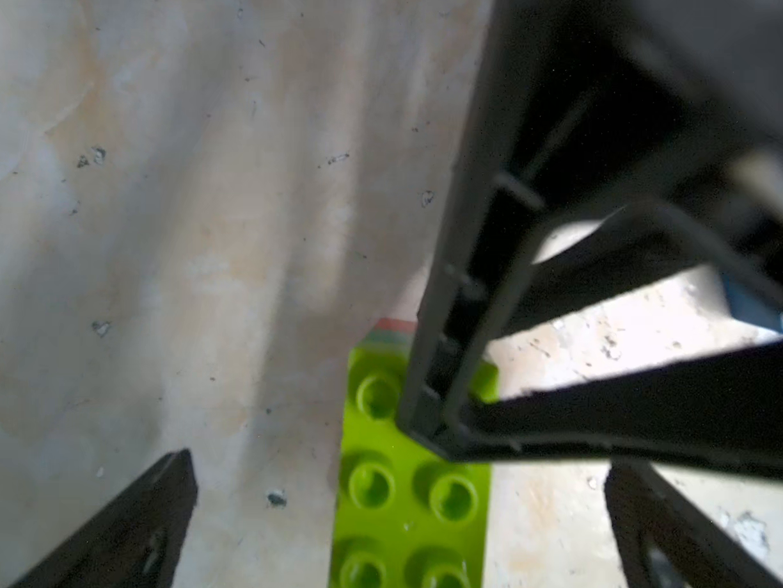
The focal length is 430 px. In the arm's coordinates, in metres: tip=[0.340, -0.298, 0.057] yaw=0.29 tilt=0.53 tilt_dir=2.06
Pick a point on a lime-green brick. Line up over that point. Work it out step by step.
Lime-green brick: at (405, 542)
Where the gripper would land: (423, 405)
Error right in the picture ≈ 0.001 m
Error up in the picture ≈ -0.012 m
Picture right, in the arm's axes = (cos(yaw), sin(yaw)) = (cos(0.29), sin(0.29)) = (0.958, 0.286)
Picture up, in the arm's axes = (-sin(yaw), cos(yaw)) = (-0.286, 0.958)
Move = error right * picture right + error up * picture up = 0.001 * (0.958, 0.286) + (-0.012) * (-0.286, 0.958) = (0.004, -0.011) m
Goal = tip + move = (0.340, -0.298) + (0.004, -0.011) = (0.344, -0.309) m
Length of the move = sqrt(0.004^2 + (-0.011)^2) = 0.012 m
Already lined up (within 0.02 m)? 0.012 < 0.02, so yes
